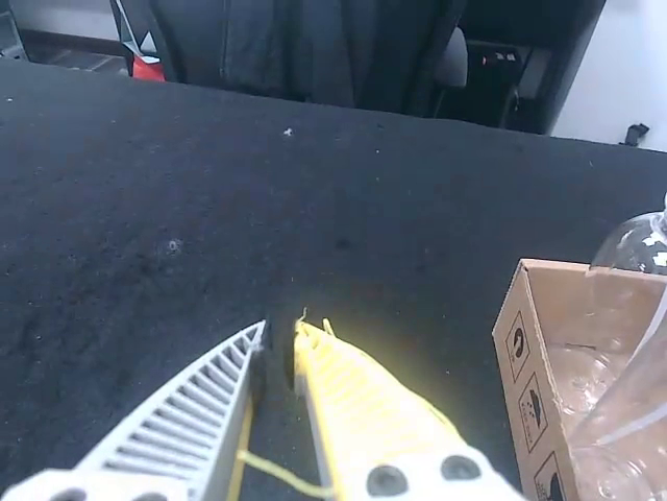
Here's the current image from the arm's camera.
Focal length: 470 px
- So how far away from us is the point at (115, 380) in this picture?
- Roughly 21.4 cm.
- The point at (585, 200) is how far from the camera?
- Roughly 31.8 cm.
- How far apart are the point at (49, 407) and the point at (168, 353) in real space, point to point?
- approx 5.2 cm
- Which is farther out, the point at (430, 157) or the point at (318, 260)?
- The point at (430, 157) sits farther back.
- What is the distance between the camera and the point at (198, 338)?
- 23.1 cm or so.
